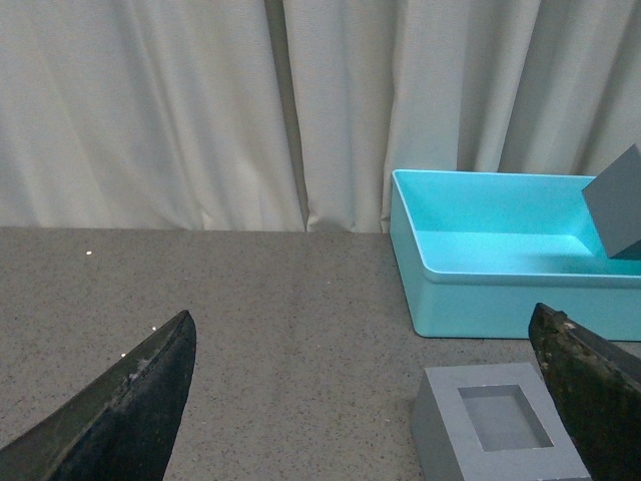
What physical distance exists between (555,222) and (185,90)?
58.7cm

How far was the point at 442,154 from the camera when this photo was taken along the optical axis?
22.59 inches

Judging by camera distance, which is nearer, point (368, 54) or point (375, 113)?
point (368, 54)

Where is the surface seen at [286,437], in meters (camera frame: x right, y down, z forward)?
(-0.029, 0.169, 0.352)

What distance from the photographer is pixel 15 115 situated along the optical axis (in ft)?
1.745

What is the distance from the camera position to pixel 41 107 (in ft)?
1.730

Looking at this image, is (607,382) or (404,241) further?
(404,241)

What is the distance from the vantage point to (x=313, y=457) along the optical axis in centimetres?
33.8

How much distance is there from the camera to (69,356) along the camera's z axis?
1.380 ft

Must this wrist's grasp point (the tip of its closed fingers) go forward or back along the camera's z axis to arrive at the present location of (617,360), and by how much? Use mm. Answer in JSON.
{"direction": "back", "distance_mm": 26}

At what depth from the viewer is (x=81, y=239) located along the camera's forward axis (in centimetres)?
60.0

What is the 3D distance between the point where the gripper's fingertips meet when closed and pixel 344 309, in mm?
394

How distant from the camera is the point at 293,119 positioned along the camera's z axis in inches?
21.40

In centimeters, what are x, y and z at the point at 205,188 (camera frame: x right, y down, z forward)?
(-17.0, -8.6, 59.7)

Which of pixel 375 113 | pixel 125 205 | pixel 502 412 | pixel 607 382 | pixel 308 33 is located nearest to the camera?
pixel 607 382

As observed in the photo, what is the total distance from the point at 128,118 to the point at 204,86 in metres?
0.111

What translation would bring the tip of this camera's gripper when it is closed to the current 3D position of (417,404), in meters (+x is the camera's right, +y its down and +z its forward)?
(0.073, 0.116, 0.238)

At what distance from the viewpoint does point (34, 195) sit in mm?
599

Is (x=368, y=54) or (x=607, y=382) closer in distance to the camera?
(x=607, y=382)

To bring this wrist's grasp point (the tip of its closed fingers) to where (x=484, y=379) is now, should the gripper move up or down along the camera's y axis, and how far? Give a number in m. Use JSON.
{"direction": "down", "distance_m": 0.086}

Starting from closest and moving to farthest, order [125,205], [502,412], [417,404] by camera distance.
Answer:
1. [502,412]
2. [417,404]
3. [125,205]

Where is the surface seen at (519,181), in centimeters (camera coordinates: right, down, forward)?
(29.9, -9.7, 59.8)

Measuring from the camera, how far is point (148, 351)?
80 millimetres

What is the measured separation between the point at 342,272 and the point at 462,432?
300mm

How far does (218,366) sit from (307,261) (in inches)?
8.17

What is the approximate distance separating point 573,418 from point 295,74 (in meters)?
0.479

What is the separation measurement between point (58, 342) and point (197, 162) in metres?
0.287
